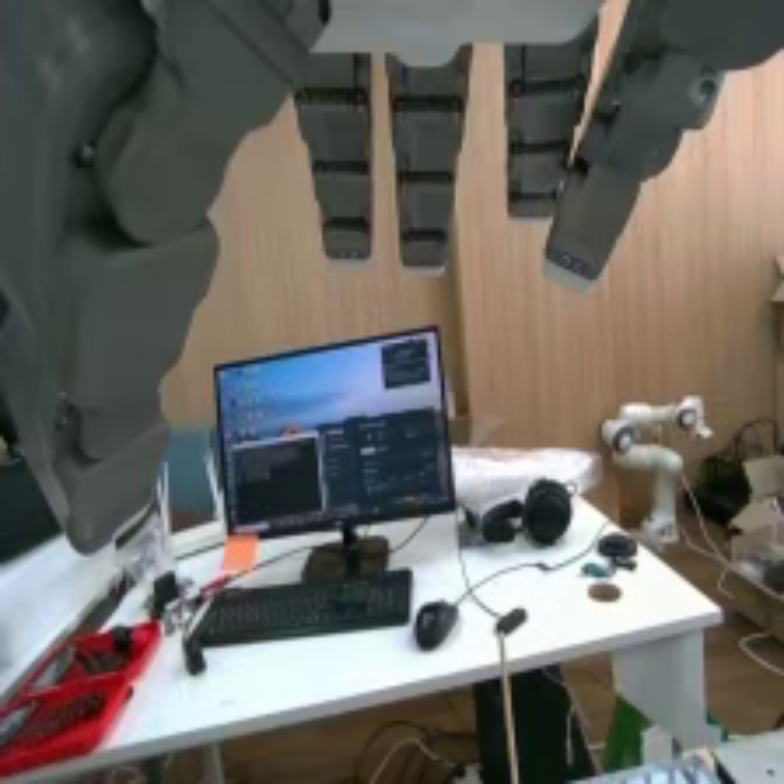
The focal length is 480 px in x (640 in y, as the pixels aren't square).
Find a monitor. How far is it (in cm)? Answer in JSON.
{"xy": [334, 439], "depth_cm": 111.5}
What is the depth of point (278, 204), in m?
2.772
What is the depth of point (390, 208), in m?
2.812
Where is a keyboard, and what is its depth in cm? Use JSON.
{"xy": [302, 610], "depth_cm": 96.2}
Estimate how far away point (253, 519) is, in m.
1.125
